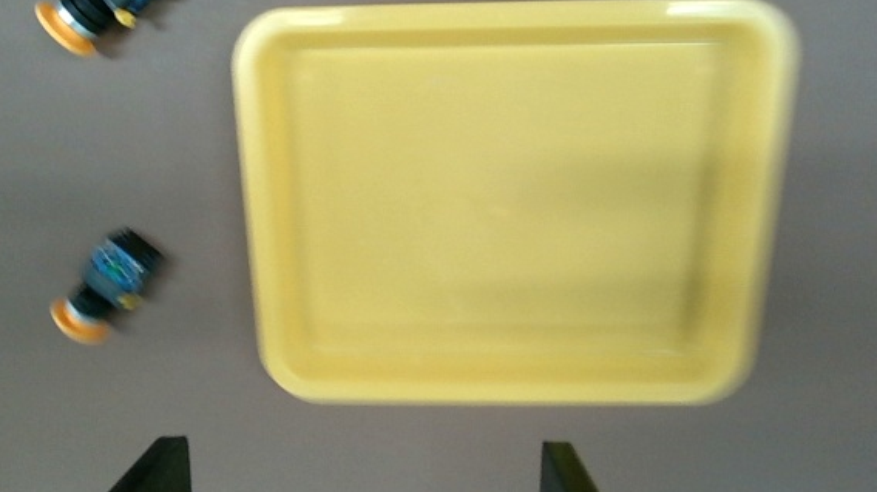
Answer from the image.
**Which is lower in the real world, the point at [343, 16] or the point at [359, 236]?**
The point at [359, 236]

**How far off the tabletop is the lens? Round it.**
40 centimeters

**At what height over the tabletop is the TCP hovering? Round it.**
26 centimeters

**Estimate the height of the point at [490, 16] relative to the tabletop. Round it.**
3 centimeters

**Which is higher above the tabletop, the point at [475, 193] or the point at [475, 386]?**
The point at [475, 386]

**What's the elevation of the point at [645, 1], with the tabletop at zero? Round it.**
2 centimeters

